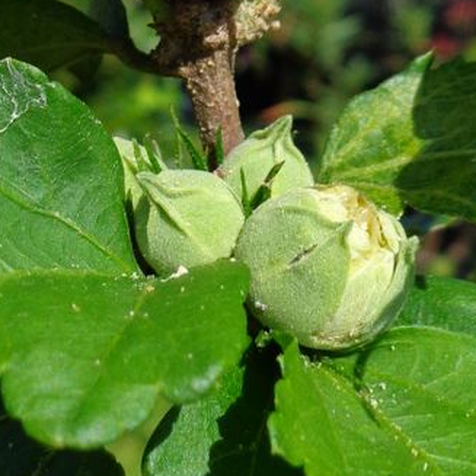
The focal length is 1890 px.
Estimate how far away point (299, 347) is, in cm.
21.0
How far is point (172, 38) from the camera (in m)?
0.236
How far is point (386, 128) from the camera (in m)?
0.235
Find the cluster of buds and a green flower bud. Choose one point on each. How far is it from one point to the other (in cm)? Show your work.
Cluster of buds: at (277, 239), depth ~ 20.6 cm
Green flower bud: at (326, 265), depth ~ 20.2 cm
Difference across the image ~ 0.6 cm
Depth difference = 20.6 - 20.2 = 0.4 cm
Straight-line distance = sqrt(difference across the image**2 + depth difference**2) = sqrt(0.6**2 + 0.4**2) = 0.7 cm
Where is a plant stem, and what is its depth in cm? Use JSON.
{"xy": [220, 128], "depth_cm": 23.6}
